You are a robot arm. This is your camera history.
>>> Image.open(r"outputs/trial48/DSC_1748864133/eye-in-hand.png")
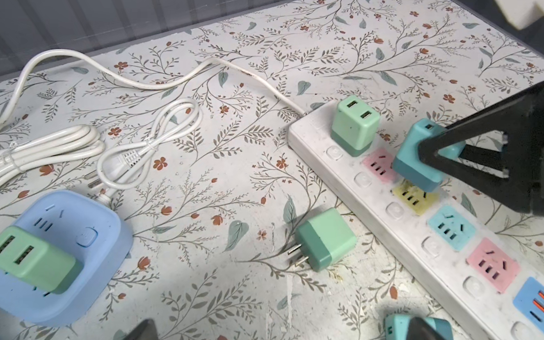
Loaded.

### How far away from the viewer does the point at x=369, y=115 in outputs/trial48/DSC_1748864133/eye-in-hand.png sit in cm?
~26.7cm.

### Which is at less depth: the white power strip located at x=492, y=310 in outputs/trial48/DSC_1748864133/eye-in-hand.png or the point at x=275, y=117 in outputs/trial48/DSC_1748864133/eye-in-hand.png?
The white power strip located at x=492, y=310 in outputs/trial48/DSC_1748864133/eye-in-hand.png.

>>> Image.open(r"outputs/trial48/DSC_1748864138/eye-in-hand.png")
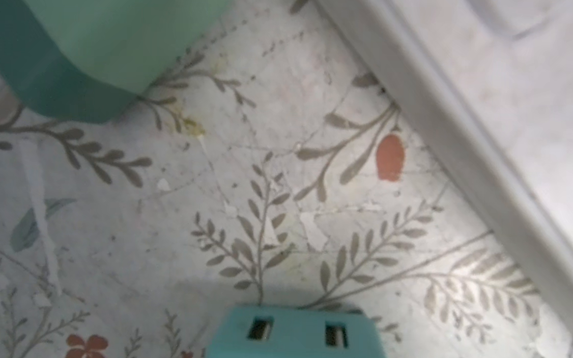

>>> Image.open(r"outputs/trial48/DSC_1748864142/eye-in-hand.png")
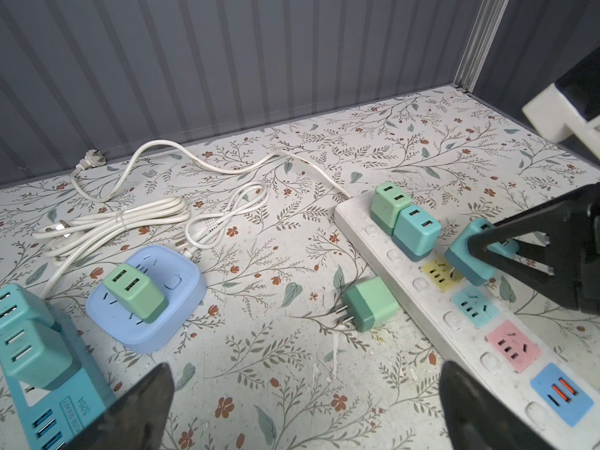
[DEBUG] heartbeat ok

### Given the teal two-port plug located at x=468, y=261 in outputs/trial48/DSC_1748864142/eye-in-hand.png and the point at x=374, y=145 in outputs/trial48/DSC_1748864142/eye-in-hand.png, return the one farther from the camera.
The point at x=374, y=145 in outputs/trial48/DSC_1748864142/eye-in-hand.png.

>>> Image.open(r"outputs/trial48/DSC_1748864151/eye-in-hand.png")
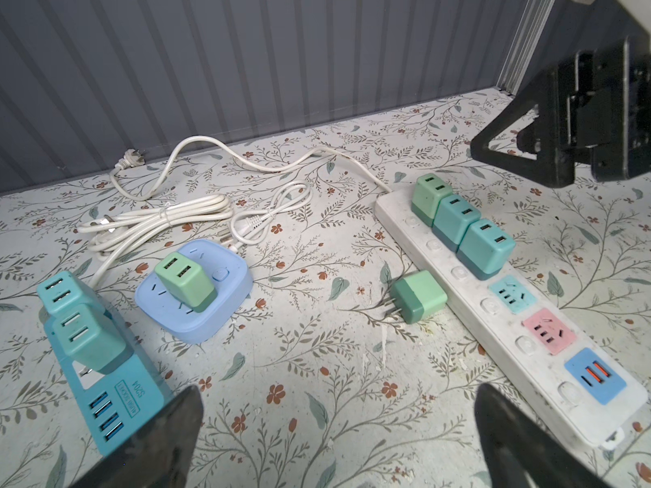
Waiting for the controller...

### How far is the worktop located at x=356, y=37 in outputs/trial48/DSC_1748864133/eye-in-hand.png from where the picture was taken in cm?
~47.1cm.

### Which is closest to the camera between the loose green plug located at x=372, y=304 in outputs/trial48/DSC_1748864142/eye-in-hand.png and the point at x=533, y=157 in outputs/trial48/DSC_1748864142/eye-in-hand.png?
The loose green plug located at x=372, y=304 in outputs/trial48/DSC_1748864142/eye-in-hand.png.

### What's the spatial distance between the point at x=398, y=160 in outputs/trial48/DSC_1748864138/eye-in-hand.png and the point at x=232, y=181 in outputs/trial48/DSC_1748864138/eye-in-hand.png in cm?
~4.3cm.

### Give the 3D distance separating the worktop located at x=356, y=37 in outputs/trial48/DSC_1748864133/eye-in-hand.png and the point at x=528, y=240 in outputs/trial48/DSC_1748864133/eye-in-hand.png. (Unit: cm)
~36.2cm.

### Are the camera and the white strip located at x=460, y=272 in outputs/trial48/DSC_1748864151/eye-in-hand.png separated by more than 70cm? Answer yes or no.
No.

